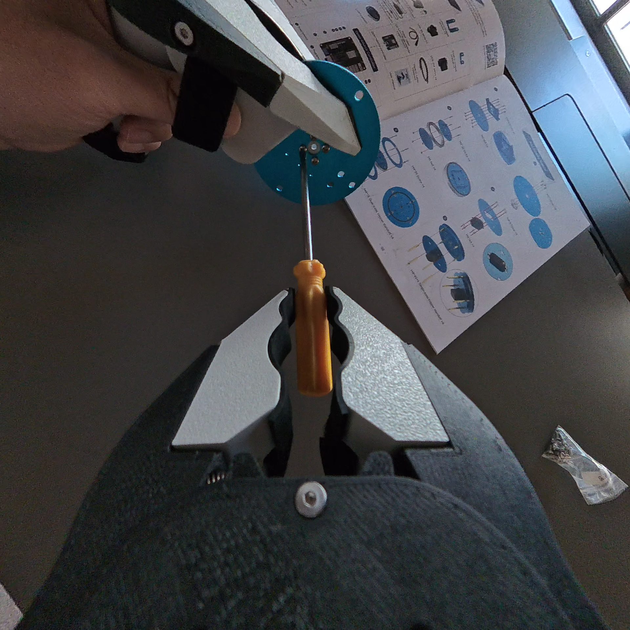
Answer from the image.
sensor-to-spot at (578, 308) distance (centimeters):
29.9
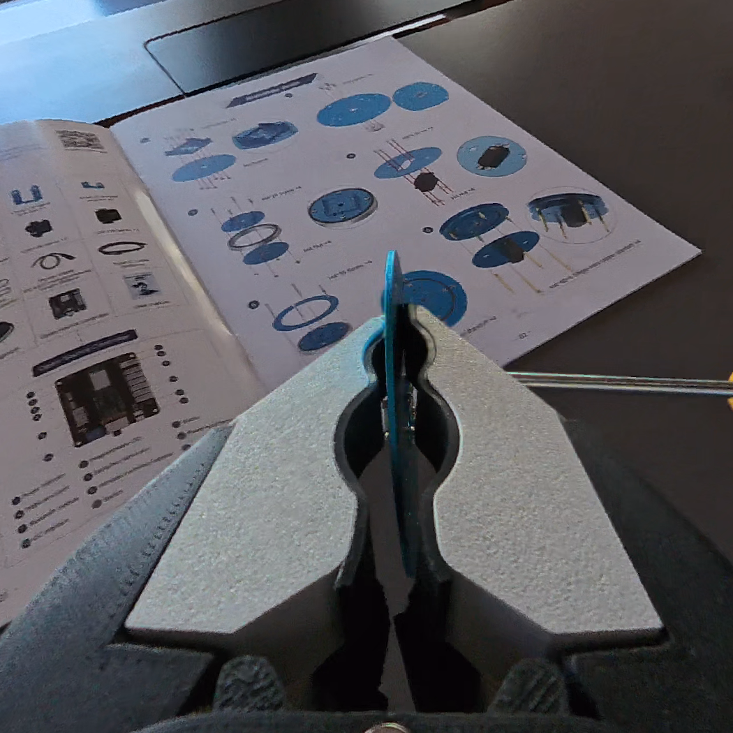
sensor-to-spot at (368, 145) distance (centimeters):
33.8
